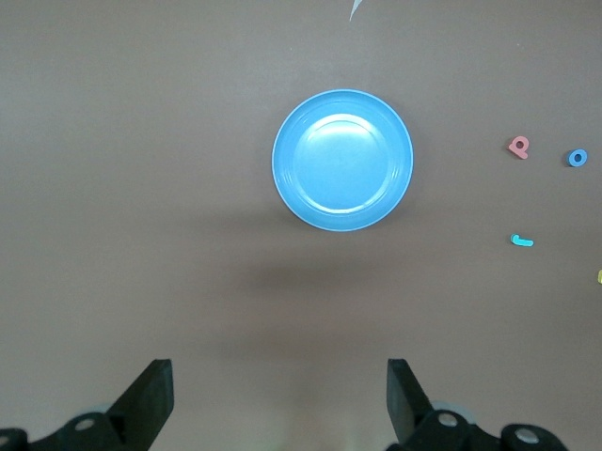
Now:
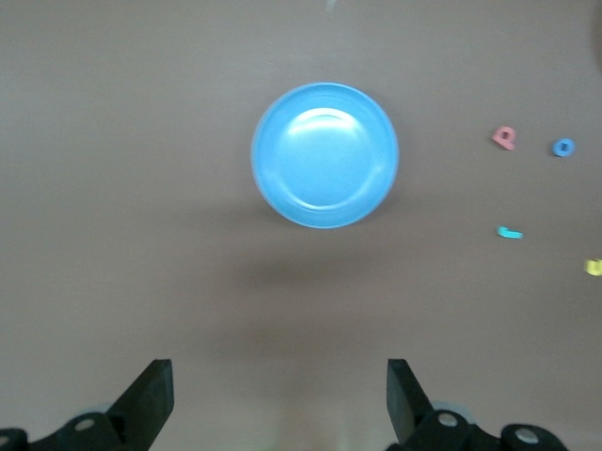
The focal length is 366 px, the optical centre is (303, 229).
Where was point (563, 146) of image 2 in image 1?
[577, 156]
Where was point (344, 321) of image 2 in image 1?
[356, 324]
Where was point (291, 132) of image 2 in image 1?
[310, 137]
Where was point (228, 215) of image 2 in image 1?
[245, 216]
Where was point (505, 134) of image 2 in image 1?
[520, 144]
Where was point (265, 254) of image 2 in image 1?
[280, 255]
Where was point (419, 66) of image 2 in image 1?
[436, 75]
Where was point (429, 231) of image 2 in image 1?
[442, 237]
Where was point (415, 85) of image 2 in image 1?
[432, 94]
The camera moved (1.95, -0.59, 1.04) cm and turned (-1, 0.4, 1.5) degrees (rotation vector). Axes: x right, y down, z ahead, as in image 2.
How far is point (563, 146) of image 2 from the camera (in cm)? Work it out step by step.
Same point in image 1: (577, 156)
Lens distortion: small
With the camera's turn undone = (577, 156) rotated by (1, -0.4, -1.5) degrees = (572, 143)
Shift in x = 572 − 563 = 9 px, too small to triangulate
Depth ≈ 51.6 cm
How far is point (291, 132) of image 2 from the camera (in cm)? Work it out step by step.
Same point in image 1: (310, 137)
Lens distortion: small
With the camera's turn undone = (310, 137) rotated by (1, -0.4, -1.5) degrees = (305, 130)
Shift in x = 305 − 291 = 14 px
Pixels from centre = 305 − 303 = 2 px
Depth = (focal length × move right − pixels from centre × move ahead) ÷ shift = (366 × 1.95 − 2 × 1.04) ÷ 14 = (713.7 − 2.08) ÷ 14 = 711.62 ÷ 14 = 50.8 cm
